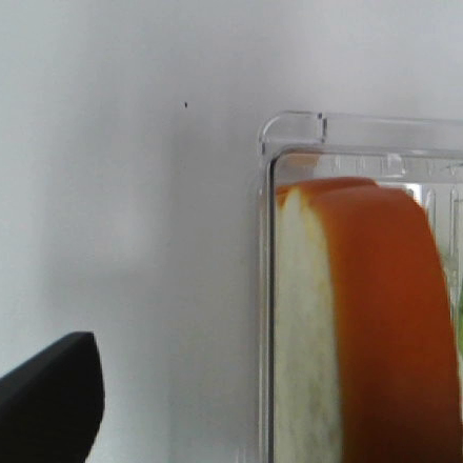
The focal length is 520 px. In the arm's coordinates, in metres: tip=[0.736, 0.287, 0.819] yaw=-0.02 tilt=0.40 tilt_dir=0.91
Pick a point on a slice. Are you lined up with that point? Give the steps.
Slice: pixel (367, 426)
Spot straight below the gripper: (294, 366)
Gap right in the image ~ 0.000 m
Gap up in the image ~ 0.003 m
Image right, in the arm's axes = (cos(yaw), sin(yaw)) = (cos(-0.02), sin(-0.02)) = (1.000, -0.020)
Image up, in the arm's axes = (-sin(yaw), cos(yaw)) = (0.020, 1.000)
Move = gap right * image right + gap up * image up = 0.000 * (1.000, -0.020) + 0.003 * (0.020, 1.000) = (0.000, 0.003) m
Target = tip + move = (0.736, 0.287) + (0.000, 0.003) = (0.736, 0.290) m
Length of the move = sqrt(0.000**2 + 0.003**2) = 0.003 m
Lined up (within 0.02 m)? 0.003 < 0.02, so yes
